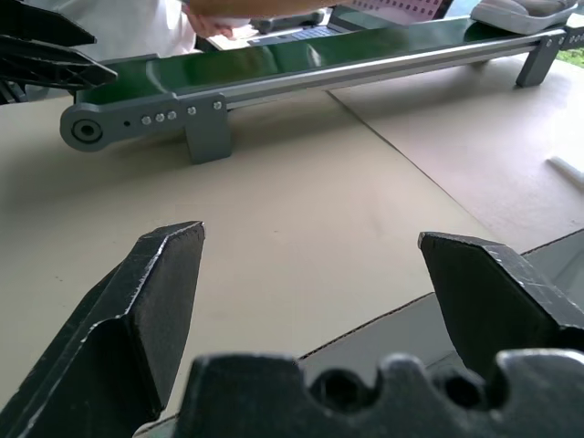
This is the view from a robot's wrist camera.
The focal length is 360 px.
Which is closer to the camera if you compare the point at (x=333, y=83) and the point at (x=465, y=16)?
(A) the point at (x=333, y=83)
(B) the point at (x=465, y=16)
A
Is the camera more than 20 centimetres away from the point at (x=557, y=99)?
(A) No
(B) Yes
B
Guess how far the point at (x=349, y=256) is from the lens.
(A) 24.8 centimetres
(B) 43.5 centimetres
A
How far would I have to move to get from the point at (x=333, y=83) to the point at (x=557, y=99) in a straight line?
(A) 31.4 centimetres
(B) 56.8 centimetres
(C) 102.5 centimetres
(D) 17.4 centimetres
A
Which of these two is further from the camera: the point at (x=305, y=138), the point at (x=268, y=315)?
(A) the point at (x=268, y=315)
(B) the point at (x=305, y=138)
B
